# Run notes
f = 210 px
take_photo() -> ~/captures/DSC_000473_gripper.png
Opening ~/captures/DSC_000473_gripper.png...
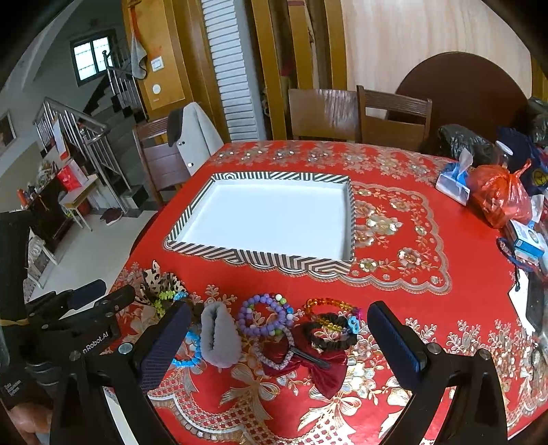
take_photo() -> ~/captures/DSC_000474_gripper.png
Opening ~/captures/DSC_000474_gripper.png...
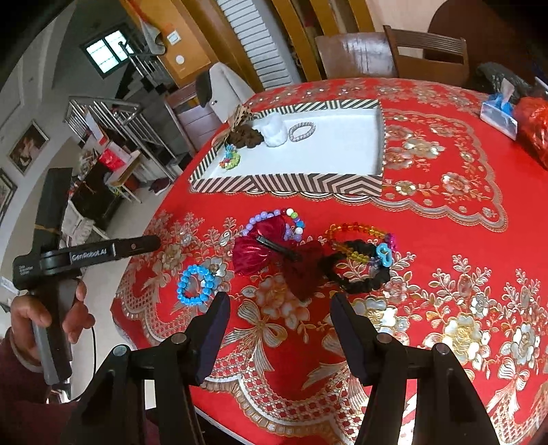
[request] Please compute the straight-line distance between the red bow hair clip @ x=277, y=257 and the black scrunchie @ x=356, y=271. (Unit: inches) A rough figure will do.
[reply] 3 inches.
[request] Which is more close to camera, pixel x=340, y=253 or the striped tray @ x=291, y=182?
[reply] Pixel x=340, y=253.
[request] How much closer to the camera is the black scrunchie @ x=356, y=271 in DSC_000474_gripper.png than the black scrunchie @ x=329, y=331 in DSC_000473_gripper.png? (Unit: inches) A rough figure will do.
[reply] 2 inches.
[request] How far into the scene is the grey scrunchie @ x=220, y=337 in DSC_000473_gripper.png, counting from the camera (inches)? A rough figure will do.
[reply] 9 inches.
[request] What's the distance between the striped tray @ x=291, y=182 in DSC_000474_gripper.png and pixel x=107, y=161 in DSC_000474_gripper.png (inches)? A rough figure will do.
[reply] 118 inches.
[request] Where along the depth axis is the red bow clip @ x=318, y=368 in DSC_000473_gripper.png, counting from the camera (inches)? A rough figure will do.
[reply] 8 inches.
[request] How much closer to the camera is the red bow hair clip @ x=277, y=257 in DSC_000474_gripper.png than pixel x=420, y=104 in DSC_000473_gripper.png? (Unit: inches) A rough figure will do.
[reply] 17 inches.
